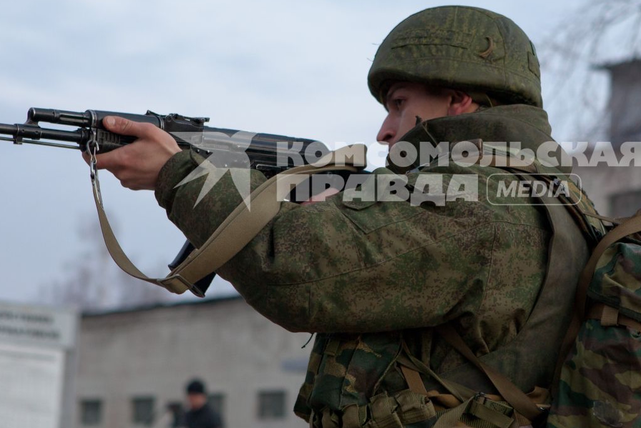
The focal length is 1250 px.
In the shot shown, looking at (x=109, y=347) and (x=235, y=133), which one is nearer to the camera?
(x=235, y=133)

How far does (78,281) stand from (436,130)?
64.4 m

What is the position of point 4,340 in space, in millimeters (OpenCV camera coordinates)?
(-2890, 1156, 11722)

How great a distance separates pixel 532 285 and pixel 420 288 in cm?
25

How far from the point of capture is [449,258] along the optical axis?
233 cm

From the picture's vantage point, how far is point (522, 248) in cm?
240

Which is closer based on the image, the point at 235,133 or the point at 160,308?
the point at 235,133

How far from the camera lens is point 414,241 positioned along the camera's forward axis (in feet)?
7.56

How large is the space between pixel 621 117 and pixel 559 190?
767 centimetres

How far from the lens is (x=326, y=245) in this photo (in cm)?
226

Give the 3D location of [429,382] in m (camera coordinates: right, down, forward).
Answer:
(0.21, 0.33, 2.44)

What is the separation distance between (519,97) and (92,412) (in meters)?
30.6

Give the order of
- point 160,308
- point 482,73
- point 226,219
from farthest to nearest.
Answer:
point 160,308 > point 482,73 > point 226,219

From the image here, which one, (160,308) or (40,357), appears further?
(160,308)

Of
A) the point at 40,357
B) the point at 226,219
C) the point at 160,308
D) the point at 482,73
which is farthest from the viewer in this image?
the point at 160,308

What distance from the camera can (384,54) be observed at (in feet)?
9.37

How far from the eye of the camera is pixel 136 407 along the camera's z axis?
30827mm

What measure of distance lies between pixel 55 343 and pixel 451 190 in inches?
394

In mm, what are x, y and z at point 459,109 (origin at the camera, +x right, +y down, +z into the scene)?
(315, -236, 2811)

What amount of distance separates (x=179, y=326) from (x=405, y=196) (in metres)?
27.7

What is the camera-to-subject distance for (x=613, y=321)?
93.8 inches

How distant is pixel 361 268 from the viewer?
2276mm

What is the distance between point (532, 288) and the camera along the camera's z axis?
7.96 ft
